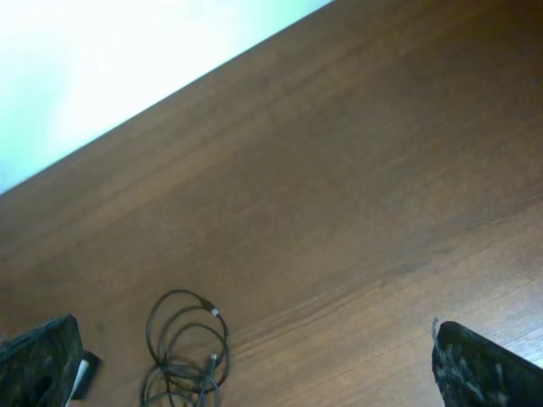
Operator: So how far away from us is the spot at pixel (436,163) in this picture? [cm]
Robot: 50.6 centimeters
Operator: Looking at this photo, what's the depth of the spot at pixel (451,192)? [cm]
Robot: 49.3 centimeters
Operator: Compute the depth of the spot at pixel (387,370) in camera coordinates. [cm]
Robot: 45.5 centimeters
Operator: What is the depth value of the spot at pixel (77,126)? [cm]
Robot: 56.6 centimeters
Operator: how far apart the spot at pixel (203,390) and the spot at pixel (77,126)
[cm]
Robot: 43.6 centimeters
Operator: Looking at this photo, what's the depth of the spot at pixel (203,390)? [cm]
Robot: 48.3 centimeters
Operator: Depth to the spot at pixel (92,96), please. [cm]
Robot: 52.9 centimeters
